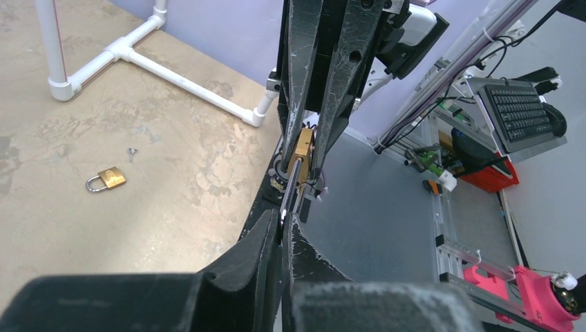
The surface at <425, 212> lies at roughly 87.8 cm from the camera.
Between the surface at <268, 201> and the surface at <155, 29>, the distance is 59.0 cm.
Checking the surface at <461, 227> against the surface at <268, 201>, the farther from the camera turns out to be the surface at <461, 227>.
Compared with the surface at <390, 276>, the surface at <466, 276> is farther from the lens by 11.5 cm.
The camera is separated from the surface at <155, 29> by 82.1 cm.
